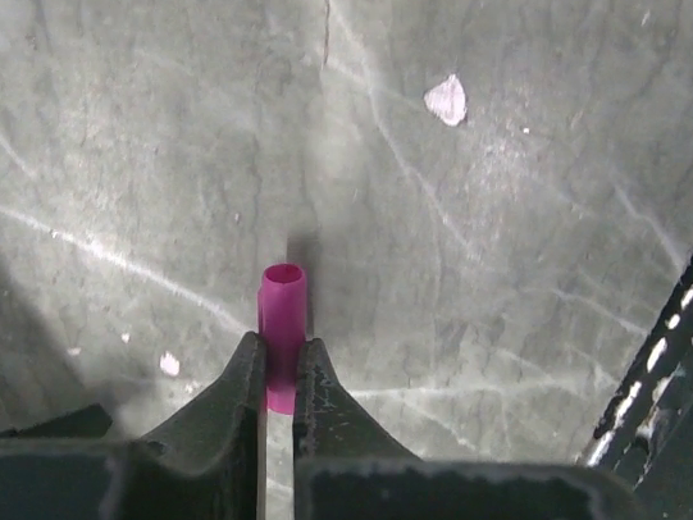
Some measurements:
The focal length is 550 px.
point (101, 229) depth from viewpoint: 13.9 centimetres.
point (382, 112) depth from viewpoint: 12.6 centimetres.
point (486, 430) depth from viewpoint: 17.5 centimetres.
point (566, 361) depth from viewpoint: 16.2 centimetres.
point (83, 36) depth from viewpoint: 11.7 centimetres.
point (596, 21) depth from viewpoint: 11.8 centimetres.
